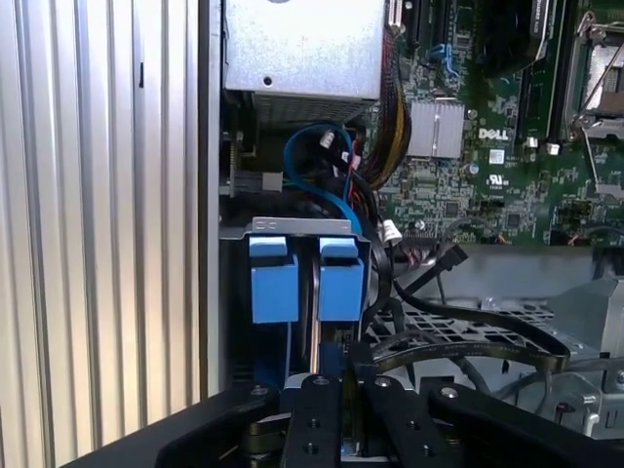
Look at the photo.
What is the Euclidean distance between the disk at (342, 278) and the motherboard at (487, 166) in inches? Tell me briefly. Answer: Approximately 8.3 in.
Let me know the depth of the disk at (342, 278). Measure in inches. Tell me briefly. Answer: I'd estimate 6.9 in.
The spot at (537, 393) and the motherboard at (487, 166): which is further from the camera? Tell me briefly. Answer: It's the motherboard at (487, 166).
